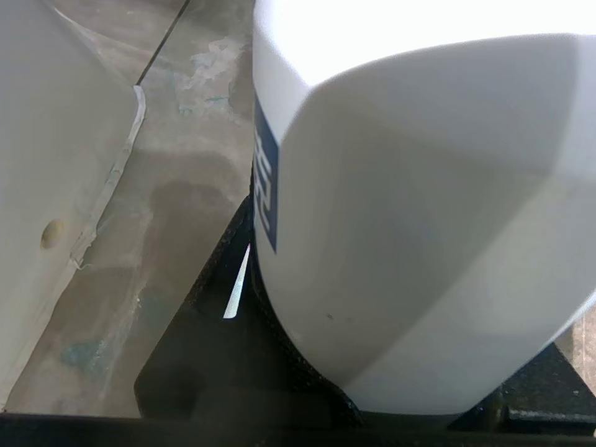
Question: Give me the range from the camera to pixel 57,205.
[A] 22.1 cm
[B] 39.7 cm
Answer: A

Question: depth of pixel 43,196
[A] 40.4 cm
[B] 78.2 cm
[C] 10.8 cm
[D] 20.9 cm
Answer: D

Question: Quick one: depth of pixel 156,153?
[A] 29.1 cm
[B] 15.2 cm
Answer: A

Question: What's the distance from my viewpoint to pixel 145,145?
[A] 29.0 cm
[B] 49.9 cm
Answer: A

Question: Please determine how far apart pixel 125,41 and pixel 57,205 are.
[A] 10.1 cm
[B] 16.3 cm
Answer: B

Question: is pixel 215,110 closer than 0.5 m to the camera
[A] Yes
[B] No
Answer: A

